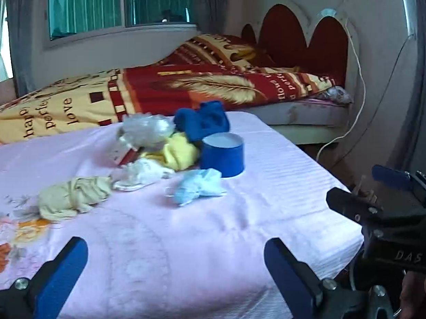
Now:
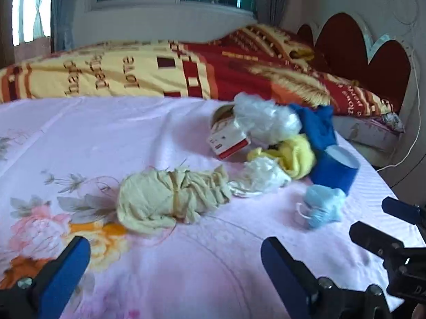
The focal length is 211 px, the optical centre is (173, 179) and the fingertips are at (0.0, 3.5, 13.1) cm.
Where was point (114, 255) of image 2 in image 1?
[39, 236]
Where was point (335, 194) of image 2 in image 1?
[202, 173]
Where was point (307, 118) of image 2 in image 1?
[187, 118]
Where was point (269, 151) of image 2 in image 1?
[154, 153]
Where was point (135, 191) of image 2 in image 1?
[47, 196]
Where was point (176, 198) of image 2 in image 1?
[70, 196]
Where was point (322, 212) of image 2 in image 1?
[182, 189]
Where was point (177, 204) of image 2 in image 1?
[72, 200]
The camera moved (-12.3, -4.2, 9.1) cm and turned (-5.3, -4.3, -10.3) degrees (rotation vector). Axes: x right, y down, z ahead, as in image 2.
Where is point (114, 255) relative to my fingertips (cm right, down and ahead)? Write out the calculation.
Match in image 1: (39, 236)
Lens distortion: significant, but it mostly cancels in the depth
Without the rotation = (39, 236) rotated by (5.3, 4.3, 10.3) degrees = (56, 192)
Parallax in y = 192 - 255 = -63 px
Pixels from centre = 192 - 179 = 13 px
Depth = (focal length * move down - pixels from centre * move ahead) / parallax = (211 * (-4.2) - 13 * 9.1) / (-63) = (-886.2 - 118.3) / (-63) = -1004.5 / (-63) = 15.9 cm
Right of the camera ~ -4.8 cm
Down from the camera ~ 6.3 cm
From the fingertips = (right, down, depth) - fingertips = (-4.8, 6.3, 15.9) - (0.0, 3.5, 13.1) = (-4.8, 2.8, 2.8) cm
Between the fingers? no
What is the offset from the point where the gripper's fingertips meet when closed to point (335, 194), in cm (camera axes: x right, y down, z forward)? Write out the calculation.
Match in image 1: (202, 173)
Lens distortion: too large to triangulate
Depth ~ 18.8 cm
Right of the camera ~ 18.6 cm
Down from the camera ~ 1.8 cm
From the fingertips = (right, down, depth) - fingertips = (18.6, 1.8, 18.8) - (0.0, 3.5, 13.1) = (18.6, -1.7, 5.7) cm
Between the fingers? no
